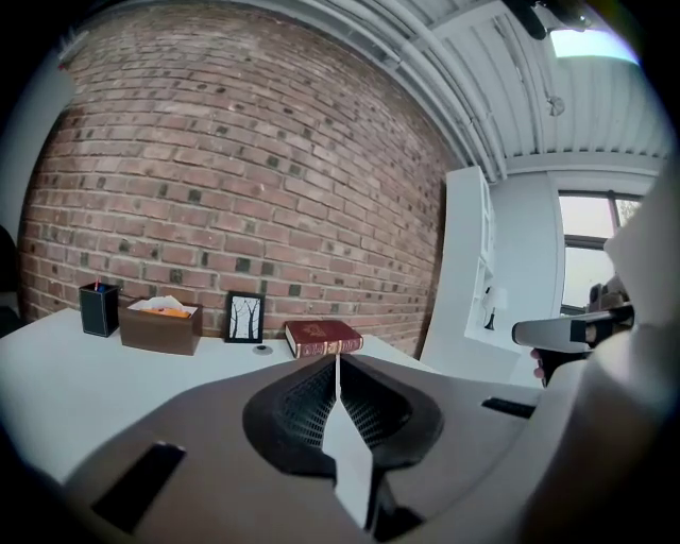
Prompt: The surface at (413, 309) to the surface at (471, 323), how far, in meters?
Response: My estimate is 0.468 m.

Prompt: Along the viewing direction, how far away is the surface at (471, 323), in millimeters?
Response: Maybe 912 mm.

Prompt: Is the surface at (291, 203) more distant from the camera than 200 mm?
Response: Yes.

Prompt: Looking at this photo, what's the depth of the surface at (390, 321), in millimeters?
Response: 835 mm, roughly.

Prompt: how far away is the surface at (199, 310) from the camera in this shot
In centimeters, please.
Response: Its depth is about 35.5 cm.

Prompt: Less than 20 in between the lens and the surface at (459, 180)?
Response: No.

